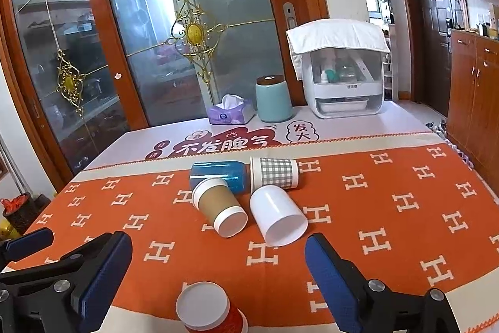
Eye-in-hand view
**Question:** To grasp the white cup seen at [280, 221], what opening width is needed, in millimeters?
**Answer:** 66 millimeters.

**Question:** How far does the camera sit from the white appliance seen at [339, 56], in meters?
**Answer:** 0.623 meters.

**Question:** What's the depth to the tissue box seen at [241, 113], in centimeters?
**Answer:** 80.4 centimeters.

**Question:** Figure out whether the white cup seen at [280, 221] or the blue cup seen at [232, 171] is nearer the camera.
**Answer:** The white cup.

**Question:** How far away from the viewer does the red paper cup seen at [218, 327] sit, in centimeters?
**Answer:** 20.8 centimeters.

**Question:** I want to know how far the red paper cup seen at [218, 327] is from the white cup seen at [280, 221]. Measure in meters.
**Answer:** 0.178 meters.

